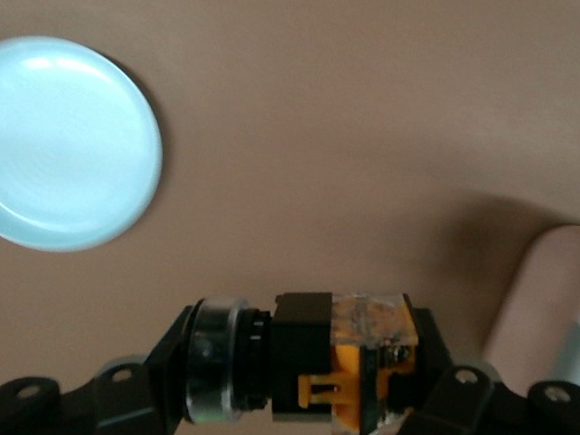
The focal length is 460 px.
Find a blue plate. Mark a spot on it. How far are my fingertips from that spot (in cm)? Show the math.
Where the fingertips would meet: at (306, 342), depth ≈ 16.4 cm
Blue plate: at (58, 145), depth ≈ 41.1 cm
Forward = object depth - fingertip depth = 41.1 - 16.4 = 24.7 cm
Right of the fingertips ≈ -23.8 cm
Down from the fingertips ≈ -8.2 cm
Distance = √(forward² + right² + down²) = √(24.7² + (-23.8)² + (-8.2)²) = 35.3 cm
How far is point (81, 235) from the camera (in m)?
0.42
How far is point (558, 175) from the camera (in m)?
0.47
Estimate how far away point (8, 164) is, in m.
0.41
